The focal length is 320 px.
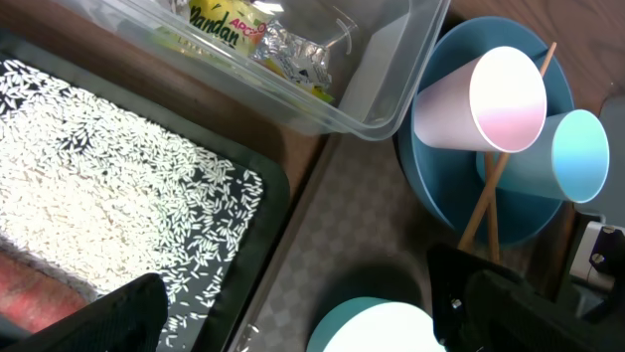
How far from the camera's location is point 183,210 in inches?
9.23

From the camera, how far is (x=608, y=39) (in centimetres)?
41.9

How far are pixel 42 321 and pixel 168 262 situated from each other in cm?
7.3

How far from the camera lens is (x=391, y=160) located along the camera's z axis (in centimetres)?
29.8

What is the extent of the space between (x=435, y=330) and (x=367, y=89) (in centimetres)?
17.4

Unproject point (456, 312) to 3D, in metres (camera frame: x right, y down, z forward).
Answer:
(0.093, 0.089, 0.207)

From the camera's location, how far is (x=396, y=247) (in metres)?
0.300

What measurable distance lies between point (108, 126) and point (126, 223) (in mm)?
67

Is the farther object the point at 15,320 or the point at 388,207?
the point at 388,207

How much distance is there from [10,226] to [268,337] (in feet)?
0.622

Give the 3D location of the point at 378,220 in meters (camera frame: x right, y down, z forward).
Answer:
(0.059, 0.040, 0.292)

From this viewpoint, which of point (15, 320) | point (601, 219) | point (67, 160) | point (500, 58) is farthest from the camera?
point (601, 219)

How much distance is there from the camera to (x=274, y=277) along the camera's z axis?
25.8cm

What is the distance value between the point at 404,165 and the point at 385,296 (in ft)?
0.399

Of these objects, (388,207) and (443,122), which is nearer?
(443,122)

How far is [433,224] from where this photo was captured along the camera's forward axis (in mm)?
315

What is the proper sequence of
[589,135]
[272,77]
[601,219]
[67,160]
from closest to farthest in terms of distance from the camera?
1. [272,77]
2. [67,160]
3. [589,135]
4. [601,219]

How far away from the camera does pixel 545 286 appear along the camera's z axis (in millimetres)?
372

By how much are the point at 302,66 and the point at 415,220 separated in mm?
175

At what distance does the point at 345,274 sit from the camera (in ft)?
0.922

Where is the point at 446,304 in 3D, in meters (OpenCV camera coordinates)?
(0.093, 0.089, 0.222)

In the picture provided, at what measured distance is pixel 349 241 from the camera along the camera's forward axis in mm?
282
